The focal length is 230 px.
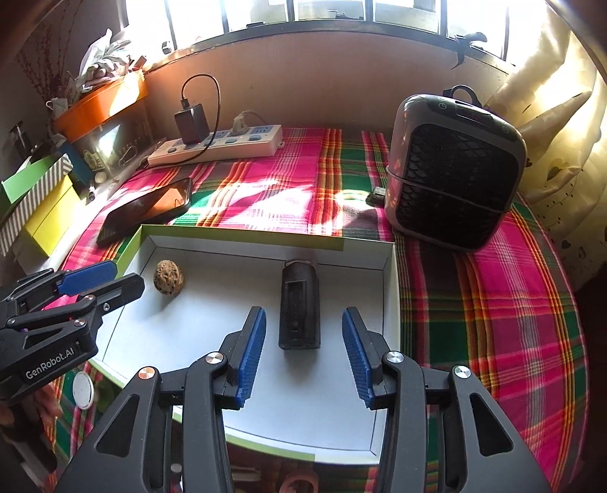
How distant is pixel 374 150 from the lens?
32.6 cm

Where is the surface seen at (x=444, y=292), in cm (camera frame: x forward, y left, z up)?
(17.1, -12.2, -3.2)

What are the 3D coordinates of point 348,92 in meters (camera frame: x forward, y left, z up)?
(0.350, -0.087, 0.300)

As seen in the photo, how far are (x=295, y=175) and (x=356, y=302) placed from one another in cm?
18.7

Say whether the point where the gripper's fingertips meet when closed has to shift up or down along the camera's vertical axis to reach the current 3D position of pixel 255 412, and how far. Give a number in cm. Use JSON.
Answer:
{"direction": "down", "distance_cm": 6.8}

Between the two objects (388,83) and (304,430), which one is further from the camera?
(388,83)

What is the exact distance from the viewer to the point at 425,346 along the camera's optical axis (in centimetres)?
14.6

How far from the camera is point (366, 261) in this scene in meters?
0.180

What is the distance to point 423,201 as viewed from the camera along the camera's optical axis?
168 mm

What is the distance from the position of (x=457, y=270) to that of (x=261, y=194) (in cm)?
22.6

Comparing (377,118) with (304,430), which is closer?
(304,430)

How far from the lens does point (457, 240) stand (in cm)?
17.6

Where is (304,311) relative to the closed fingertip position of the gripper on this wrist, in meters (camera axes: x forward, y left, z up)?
(0.021, 0.000, 0.000)

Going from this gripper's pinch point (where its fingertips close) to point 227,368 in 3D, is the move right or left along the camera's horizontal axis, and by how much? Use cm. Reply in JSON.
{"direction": "left", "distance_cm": 2.8}

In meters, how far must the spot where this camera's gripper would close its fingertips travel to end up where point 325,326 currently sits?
0.040

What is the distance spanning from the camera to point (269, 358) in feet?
0.495

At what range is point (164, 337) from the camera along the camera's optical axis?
0.531ft

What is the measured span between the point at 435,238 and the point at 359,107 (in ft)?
1.046

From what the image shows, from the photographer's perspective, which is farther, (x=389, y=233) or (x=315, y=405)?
(x=389, y=233)

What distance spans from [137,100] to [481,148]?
611 mm

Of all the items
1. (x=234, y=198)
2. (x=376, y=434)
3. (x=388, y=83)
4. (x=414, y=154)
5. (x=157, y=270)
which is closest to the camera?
(x=376, y=434)

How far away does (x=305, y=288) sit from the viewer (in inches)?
6.26

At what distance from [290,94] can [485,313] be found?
18.28 inches

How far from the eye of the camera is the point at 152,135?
0.460 meters

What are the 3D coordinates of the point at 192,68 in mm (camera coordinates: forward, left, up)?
(345, 236, 406)

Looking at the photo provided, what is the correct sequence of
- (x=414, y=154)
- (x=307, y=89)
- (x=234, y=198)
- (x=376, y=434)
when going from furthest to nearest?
(x=307, y=89) → (x=234, y=198) → (x=414, y=154) → (x=376, y=434)

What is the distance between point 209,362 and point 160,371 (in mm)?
118
